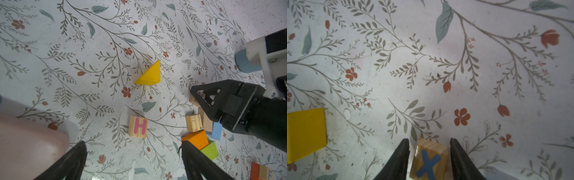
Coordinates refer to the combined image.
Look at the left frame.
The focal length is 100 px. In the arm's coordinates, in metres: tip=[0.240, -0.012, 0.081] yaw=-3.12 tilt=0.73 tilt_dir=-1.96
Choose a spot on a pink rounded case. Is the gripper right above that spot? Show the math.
Pink rounded case: pixel (31, 140)
Where the gripper would land: (118, 131)
Offset right in the image ≈ -0.098 m
Offset up in the image ≈ 0.003 m
Image right, in the arm's axes = (cos(yaw), sin(yaw)) = (cos(-3.12), sin(-3.12)) = (-1.000, -0.022)
Image up, in the arm's axes = (-sin(yaw), cos(yaw)) = (0.022, -1.000)
Move = offset right × image right + offset up × image up = -0.098 × (-1.000, -0.022) + 0.003 × (0.022, -1.000) = (0.098, -0.001) m
Target = tip + move = (0.240, -0.012) + (0.098, -0.001) = (0.338, -0.013) m
Distance to move = √(0.098² + (-0.001)²) = 0.098 m
Lined up (within 0.02 m)? 0.098 ≥ 0.02, so no
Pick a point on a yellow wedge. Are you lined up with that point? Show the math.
Yellow wedge: pixel (149, 74)
Where the gripper would land: (118, 131)
Offset right in the image ≈ 0.045 m
Offset up in the image ≈ 0.087 m
Image right, in the arm's axes = (cos(yaw), sin(yaw)) = (cos(-3.12), sin(-3.12)) = (-1.000, -0.022)
Image up, in the arm's axes = (-sin(yaw), cos(yaw)) = (0.022, -1.000)
Move = offset right × image right + offset up × image up = 0.045 × (-1.000, -0.022) + 0.087 × (0.022, -1.000) = (-0.043, -0.088) m
Target = tip + move = (0.240, -0.012) + (-0.043, -0.088) = (0.197, -0.100) m
Distance to move = √((-0.043)² + (-0.088)²) = 0.098 m
Lined up (within 0.02 m)? 0.098 ≥ 0.02, so no
